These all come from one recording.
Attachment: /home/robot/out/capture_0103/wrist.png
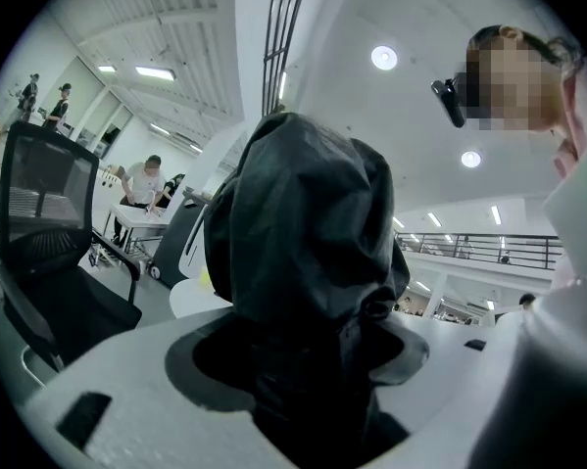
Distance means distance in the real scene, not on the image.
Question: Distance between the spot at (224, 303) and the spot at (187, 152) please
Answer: 652 centimeters.

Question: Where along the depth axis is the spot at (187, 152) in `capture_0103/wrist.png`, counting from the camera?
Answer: 462 centimeters.

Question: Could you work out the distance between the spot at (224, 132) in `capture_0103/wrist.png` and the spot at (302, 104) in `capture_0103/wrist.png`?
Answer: 390 centimeters.

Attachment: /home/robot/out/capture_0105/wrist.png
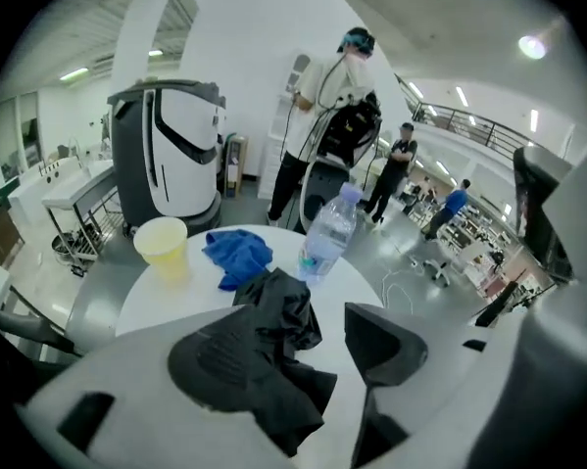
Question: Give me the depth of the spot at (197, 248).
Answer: 28 centimeters.

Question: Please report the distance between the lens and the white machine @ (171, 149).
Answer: 63 centimeters.

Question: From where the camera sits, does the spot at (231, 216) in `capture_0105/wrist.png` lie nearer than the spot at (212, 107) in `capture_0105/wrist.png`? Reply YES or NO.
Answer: NO.

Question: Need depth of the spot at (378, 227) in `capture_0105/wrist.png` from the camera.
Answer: 232 centimeters.

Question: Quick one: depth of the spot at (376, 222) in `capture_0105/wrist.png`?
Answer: 237 centimeters.

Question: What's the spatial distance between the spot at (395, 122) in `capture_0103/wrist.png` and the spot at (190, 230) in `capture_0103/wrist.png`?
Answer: 579 centimeters.

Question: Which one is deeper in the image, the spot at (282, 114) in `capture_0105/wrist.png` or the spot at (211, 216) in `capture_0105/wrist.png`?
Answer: The spot at (282, 114) in `capture_0105/wrist.png`.

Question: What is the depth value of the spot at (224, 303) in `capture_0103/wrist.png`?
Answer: 64 centimeters.

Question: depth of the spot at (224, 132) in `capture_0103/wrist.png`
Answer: 183 centimeters.

